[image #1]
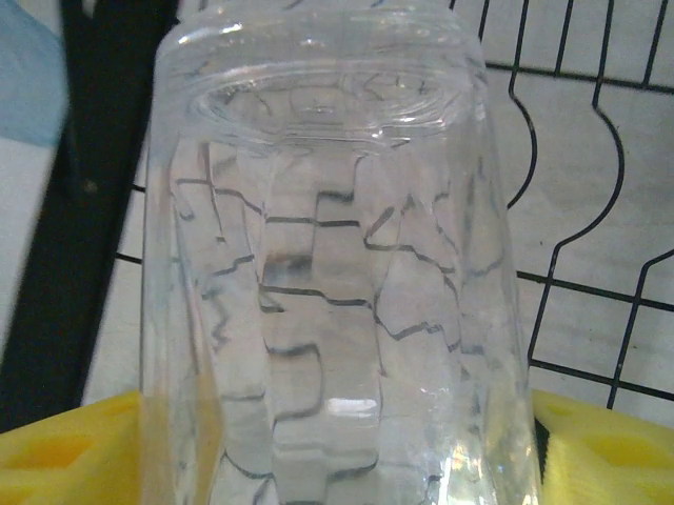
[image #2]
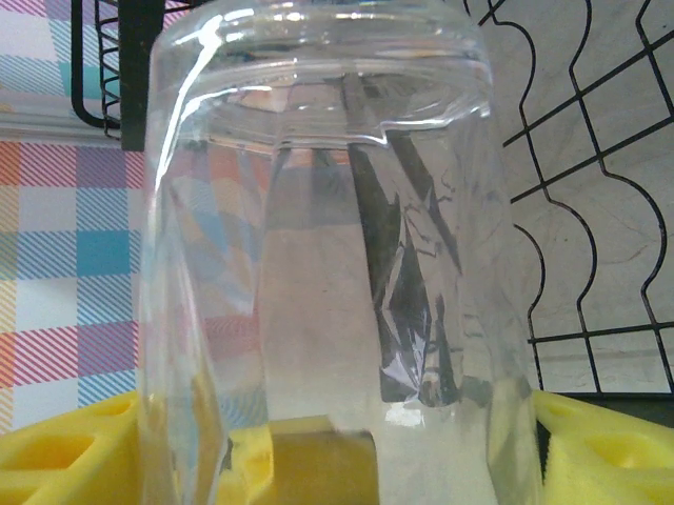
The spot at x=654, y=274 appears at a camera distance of 22 cm.
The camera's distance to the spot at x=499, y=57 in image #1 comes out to 21 cm.
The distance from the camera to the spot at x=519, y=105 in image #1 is 21 cm.
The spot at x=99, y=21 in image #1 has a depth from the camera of 17 cm.
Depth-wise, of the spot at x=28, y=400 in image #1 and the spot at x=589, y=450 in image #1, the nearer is the spot at x=589, y=450 in image #1.
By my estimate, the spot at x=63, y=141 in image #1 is 17 cm from the camera.
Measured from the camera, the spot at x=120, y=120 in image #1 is 19 cm away.
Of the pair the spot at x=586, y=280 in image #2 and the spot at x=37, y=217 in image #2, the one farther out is the spot at x=37, y=217 in image #2.
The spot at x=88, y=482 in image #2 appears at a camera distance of 6 cm.
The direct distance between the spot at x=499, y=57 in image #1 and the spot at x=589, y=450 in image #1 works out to 20 cm.
